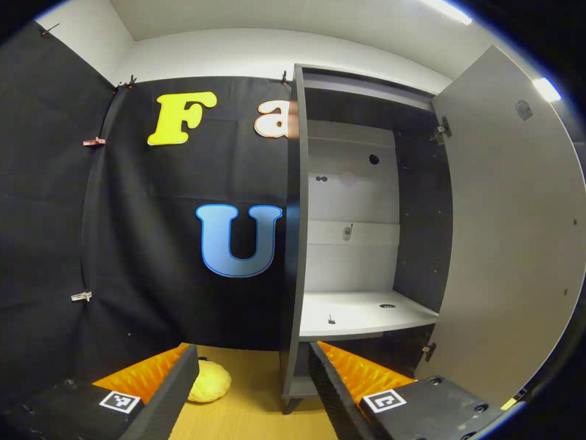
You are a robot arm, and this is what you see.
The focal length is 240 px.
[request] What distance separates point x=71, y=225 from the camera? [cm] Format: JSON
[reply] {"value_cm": 57.0}
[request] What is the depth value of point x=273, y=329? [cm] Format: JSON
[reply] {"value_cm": 83.1}
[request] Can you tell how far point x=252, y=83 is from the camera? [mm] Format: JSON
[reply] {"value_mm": 910}
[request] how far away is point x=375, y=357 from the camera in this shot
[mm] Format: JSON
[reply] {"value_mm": 560}
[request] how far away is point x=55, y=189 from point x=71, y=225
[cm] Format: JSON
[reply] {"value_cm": 17.5}
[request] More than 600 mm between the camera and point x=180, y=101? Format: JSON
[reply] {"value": true}
